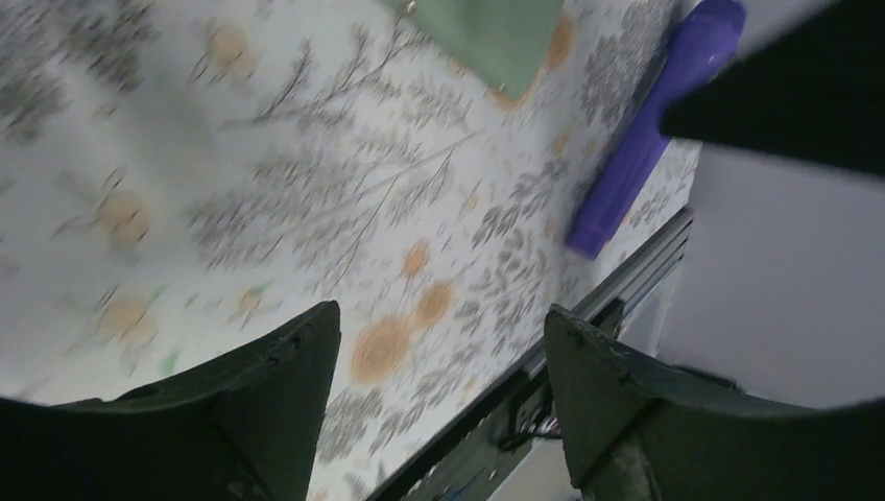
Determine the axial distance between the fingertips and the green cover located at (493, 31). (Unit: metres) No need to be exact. approx. 0.14 m
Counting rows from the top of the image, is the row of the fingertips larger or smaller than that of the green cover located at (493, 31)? larger
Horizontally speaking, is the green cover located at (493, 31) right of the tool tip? yes
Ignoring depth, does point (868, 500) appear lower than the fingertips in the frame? yes
